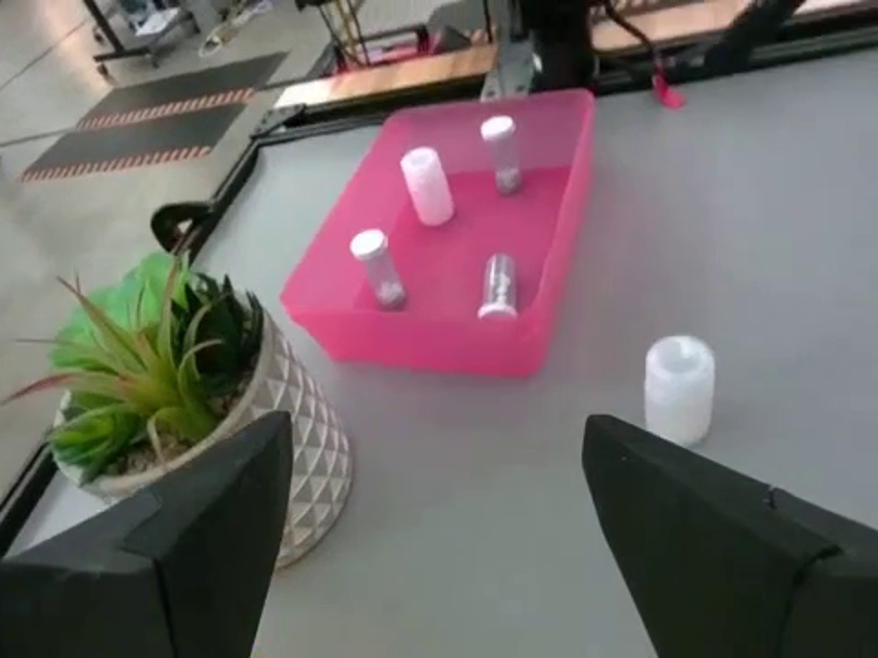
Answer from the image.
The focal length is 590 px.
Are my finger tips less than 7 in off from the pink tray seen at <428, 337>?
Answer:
No.
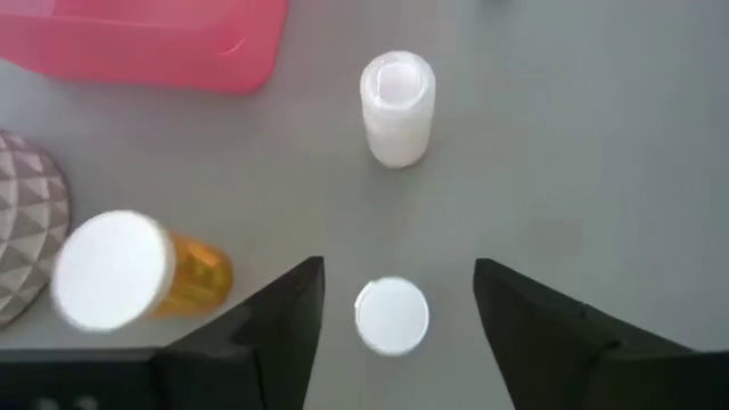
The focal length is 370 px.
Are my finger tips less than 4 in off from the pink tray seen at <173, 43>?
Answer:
No.
